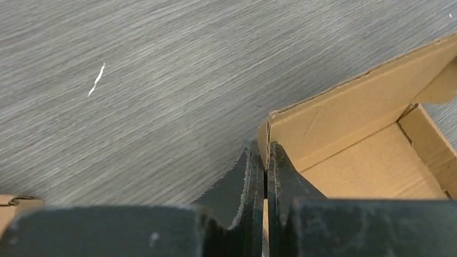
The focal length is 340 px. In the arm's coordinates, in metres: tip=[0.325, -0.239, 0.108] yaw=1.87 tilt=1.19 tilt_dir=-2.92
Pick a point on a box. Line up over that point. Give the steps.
Box: at (344, 155)
Spot straight below the gripper: (264, 151)
Offset right in the picture ~ 0.073 m
Offset up in the picture ~ 0.014 m
Picture right, in the arm's axes = (cos(yaw), sin(yaw)) = (cos(1.87), sin(1.87)) = (-0.295, 0.956)
Picture up, in the arm's axes = (-sin(yaw), cos(yaw)) = (-0.956, -0.295)
Move = offset right * picture right + offset up * picture up = 0.073 * (-0.295, 0.956) + 0.014 * (-0.956, -0.295) = (-0.035, 0.066) m
New position = tip + move = (0.325, -0.239) + (-0.035, 0.066) = (0.290, -0.173) m
Distance to move = sqrt((-0.035)**2 + 0.066**2) = 0.075 m
Lined up before moving (within 0.02 m)? 0.075 >= 0.02, so no
